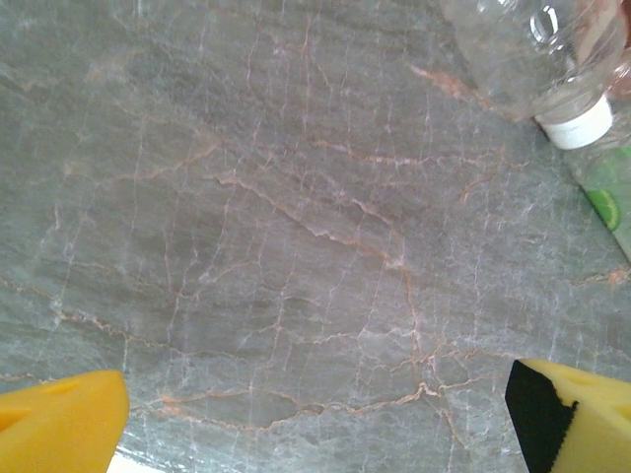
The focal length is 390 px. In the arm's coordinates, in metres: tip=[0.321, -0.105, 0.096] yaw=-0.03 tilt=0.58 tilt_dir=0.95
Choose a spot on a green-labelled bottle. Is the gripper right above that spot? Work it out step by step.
Green-labelled bottle: at (603, 202)
Spot straight below the gripper: (251, 319)
Gap right in the picture ≈ 0.199 m
Gap up in the picture ≈ 0.055 m
Picture right, in the arm's axes = (cos(yaw), sin(yaw)) = (cos(-0.03), sin(-0.03)) = (1.000, -0.030)
Picture up, in the arm's axes = (-sin(yaw), cos(yaw)) = (0.030, 1.000)
Move = gap right × picture right + gap up × picture up = 0.199 × (1.000, -0.030) + 0.055 × (0.030, 1.000) = (0.201, 0.049) m
Goal = tip + move = (0.321, -0.105) + (0.201, 0.049) = (0.522, -0.056) m
Distance to move = √(0.201² + 0.049²) = 0.207 m
Lined up (within 0.02 m)? 0.207 ≥ 0.02, so no
